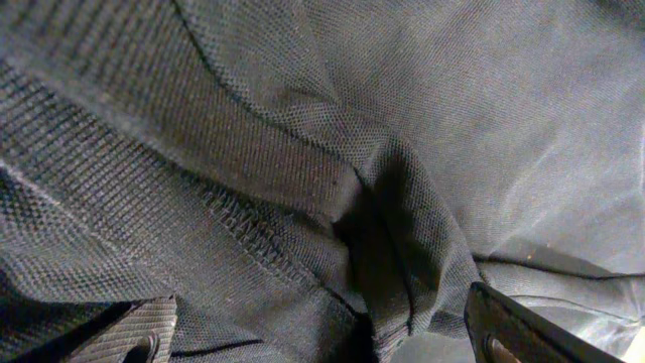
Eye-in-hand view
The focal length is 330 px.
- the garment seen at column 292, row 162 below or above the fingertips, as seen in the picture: above
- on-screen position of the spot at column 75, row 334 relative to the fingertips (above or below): below
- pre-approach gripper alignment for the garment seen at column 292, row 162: left by 0.3 inches; up by 1.4 inches
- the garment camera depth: 3.8 inches
